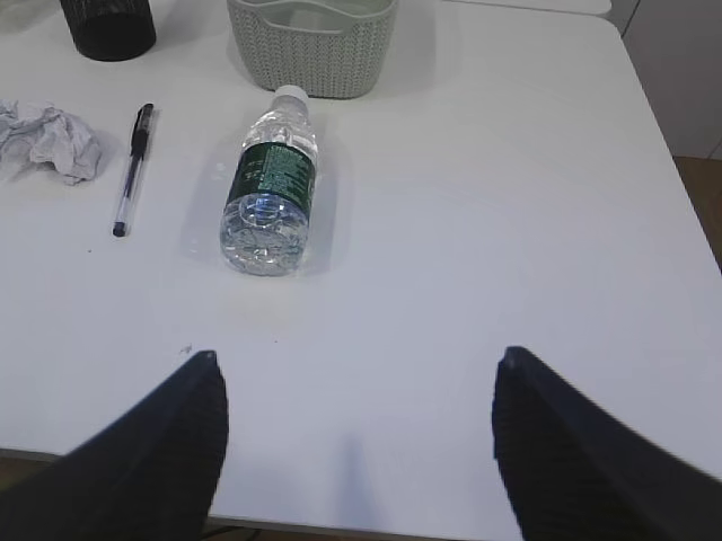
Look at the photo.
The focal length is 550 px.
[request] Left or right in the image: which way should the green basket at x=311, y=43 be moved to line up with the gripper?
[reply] right
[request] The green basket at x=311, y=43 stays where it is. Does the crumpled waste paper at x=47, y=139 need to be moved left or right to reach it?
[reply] right
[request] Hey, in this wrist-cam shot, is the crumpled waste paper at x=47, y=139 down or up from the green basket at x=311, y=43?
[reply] down
